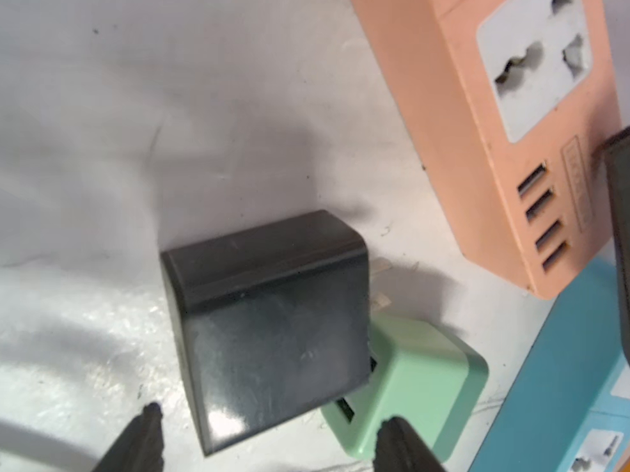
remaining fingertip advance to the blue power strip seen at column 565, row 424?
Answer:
About 0.061 meters.
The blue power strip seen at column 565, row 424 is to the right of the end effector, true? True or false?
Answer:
True.
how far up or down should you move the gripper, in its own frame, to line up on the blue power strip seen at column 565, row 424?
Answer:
0.077 meters down.
